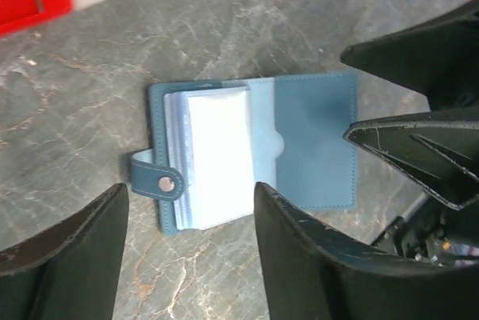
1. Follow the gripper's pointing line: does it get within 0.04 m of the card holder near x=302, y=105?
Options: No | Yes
No
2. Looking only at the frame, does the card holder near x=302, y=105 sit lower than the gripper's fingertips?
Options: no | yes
no
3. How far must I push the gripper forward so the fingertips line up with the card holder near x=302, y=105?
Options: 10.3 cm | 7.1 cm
10.3 cm
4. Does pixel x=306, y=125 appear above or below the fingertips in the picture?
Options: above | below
above
